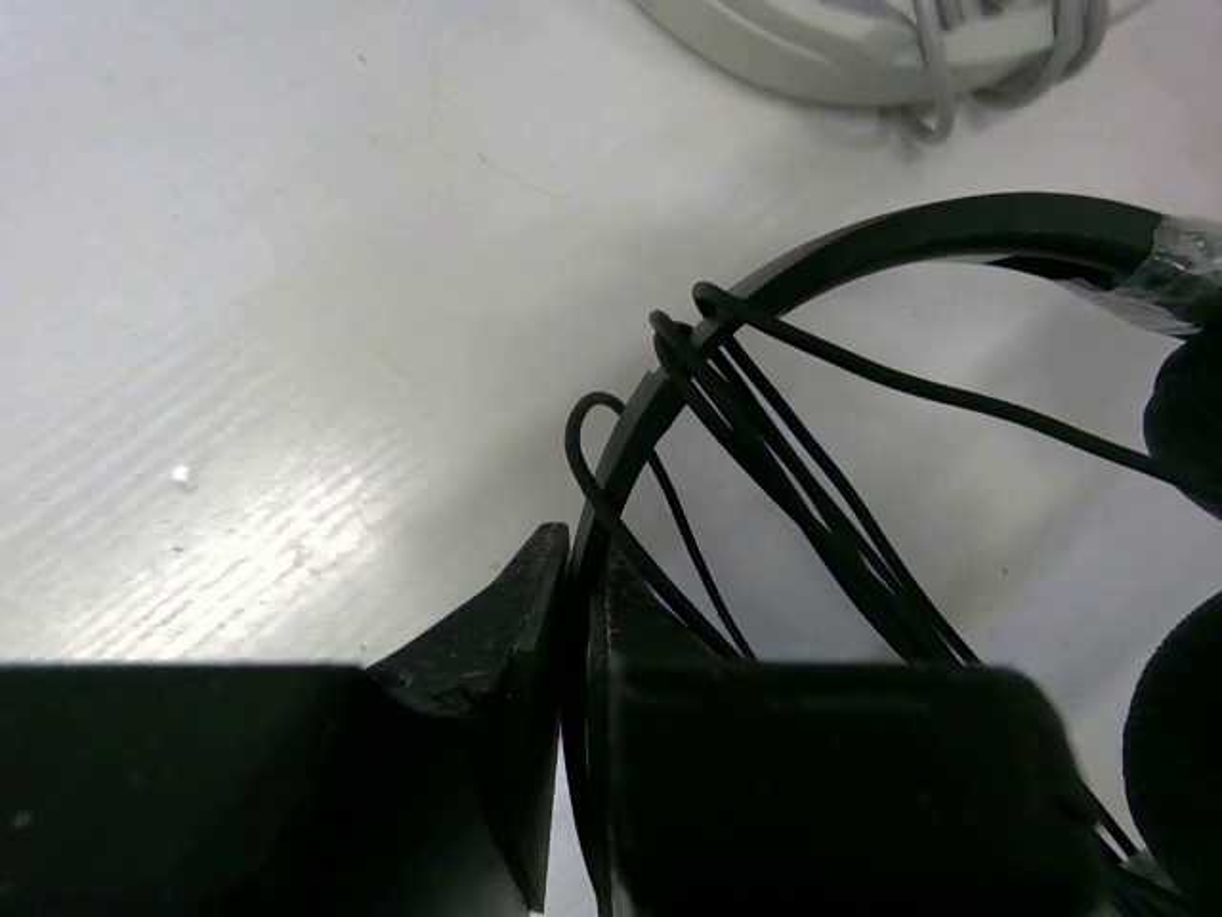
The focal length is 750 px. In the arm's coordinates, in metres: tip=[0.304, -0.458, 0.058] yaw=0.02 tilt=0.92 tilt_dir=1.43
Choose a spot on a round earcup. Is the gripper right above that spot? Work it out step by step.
Round earcup: pixel (1173, 730)
Where the gripper would land: (555, 535)
Gap right in the picture ≈ 0.103 m
Gap up in the picture ≈ -0.031 m
Picture right, in the arm's axes = (cos(yaw), sin(yaw)) = (cos(0.02), sin(0.02)) = (1.000, 0.020)
Picture up, in the arm's axes = (-sin(yaw), cos(yaw)) = (-0.020, 1.000)
Move = gap right * picture right + gap up * picture up = 0.103 * (1.000, 0.020) + (-0.031) * (-0.020, 1.000) = (0.104, -0.029) m
Target = tip + move = (0.304, -0.458) + (0.104, -0.029) = (0.408, -0.487) m
Length of the move = sqrt(0.104^2 + (-0.029)^2) = 0.108 m
Lined up (within 0.02 m)? 0.108 >= 0.02, so no
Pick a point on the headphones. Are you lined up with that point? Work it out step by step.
Headphones: pixel (1148, 266)
Where the gripper would land: (555, 535)
Gap right in the picture ≈ 0.077 m
Gap up in the picture ≈ 0.045 m
Picture right, in the arm's axes = (cos(yaw), sin(yaw)) = (cos(0.02), sin(0.02)) = (1.000, 0.020)
Picture up, in the arm's axes = (-sin(yaw), cos(yaw)) = (-0.020, 1.000)
Move = gap right * picture right + gap up * picture up = 0.077 * (1.000, 0.020) + 0.045 * (-0.020, 1.000) = (0.076, 0.047) m
Target = tip + move = (0.304, -0.458) + (0.076, 0.047) = (0.380, -0.411) m
Length of the move = sqrt(0.076^2 + 0.047^2) = 0.089 m
Lined up (within 0.02 m)? 0.089 >= 0.02, so no
